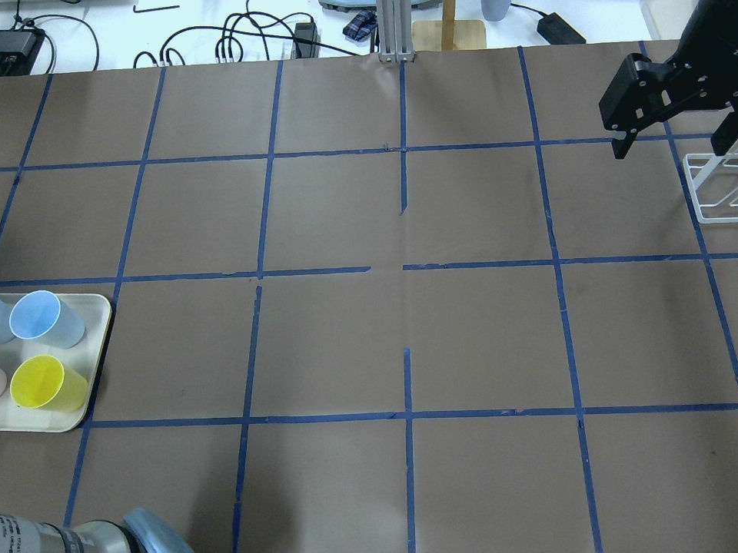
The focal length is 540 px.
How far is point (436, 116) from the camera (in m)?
1.006
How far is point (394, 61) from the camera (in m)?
1.051
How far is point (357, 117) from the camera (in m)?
1.019
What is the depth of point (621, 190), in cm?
91.8
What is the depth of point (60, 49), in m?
1.246
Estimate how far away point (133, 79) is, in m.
1.095
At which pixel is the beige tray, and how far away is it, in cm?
(4, 414), 81.7 cm
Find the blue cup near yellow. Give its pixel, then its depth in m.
(40, 315), 0.839 m
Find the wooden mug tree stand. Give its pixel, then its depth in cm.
(448, 33), 114.1 cm
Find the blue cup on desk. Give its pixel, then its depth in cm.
(493, 10), 117.6 cm
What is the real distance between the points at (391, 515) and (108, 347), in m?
0.514
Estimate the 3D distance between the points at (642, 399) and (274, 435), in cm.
53.5
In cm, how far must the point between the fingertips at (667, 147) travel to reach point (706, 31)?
14.4
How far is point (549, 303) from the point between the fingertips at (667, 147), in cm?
38.3
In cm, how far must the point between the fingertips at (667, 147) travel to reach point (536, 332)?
39.0
